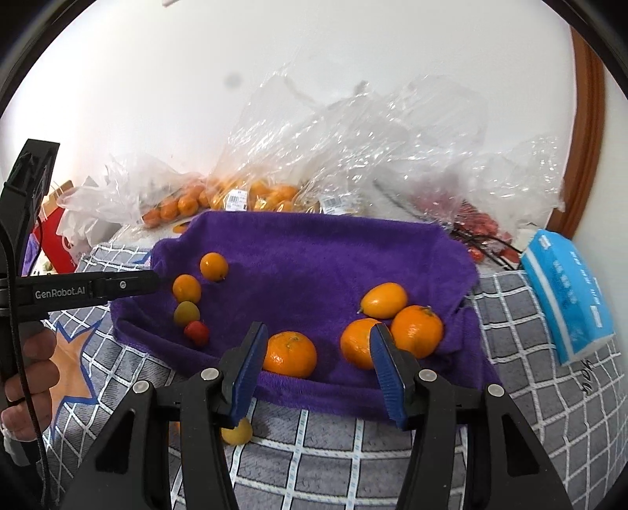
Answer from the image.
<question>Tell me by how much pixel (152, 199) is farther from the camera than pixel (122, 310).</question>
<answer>5.0 in</answer>
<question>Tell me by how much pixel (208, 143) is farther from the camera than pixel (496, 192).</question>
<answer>4.2 in</answer>
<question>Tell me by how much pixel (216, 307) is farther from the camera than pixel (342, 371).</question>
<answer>2.1 in</answer>
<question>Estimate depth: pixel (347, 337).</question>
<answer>7.1 in</answer>
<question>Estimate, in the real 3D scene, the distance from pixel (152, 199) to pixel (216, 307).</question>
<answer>9.2 in</answer>
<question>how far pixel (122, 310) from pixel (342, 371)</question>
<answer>8.8 in</answer>
